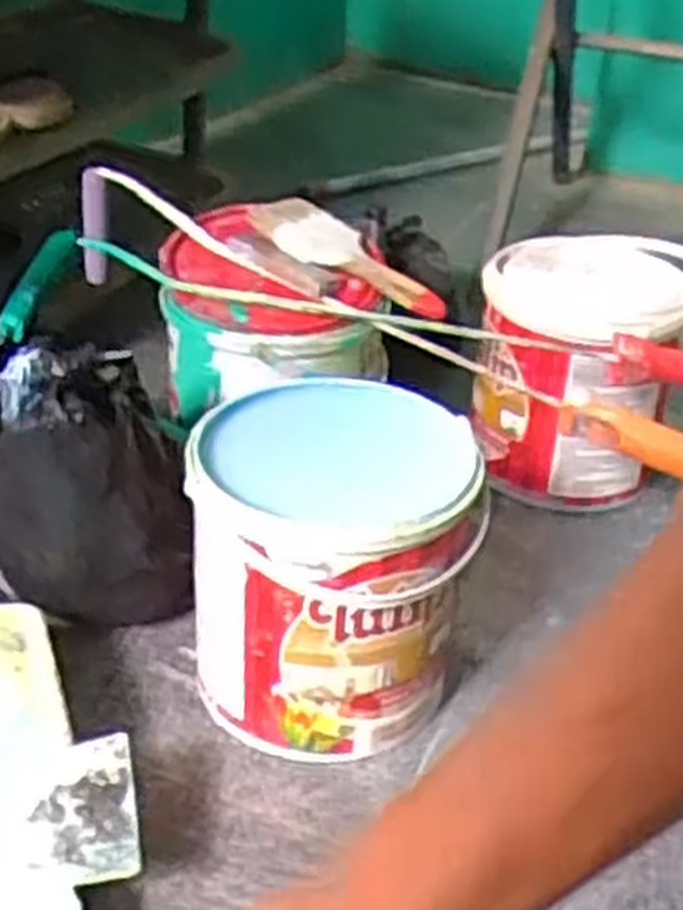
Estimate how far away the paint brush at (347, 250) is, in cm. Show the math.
Opposite edges: (252, 206), (446, 315)
Real size parallel to the image plane ≈ 18.4 cm
Size in the image = sqrt((446 - 252)^2 + (315 - 206)^2) = 223 px
Focal length ≈ 1100 px
Depth = focal length * real size / size in the image = 1100 * 18.4 / 223 = 90.8 cm
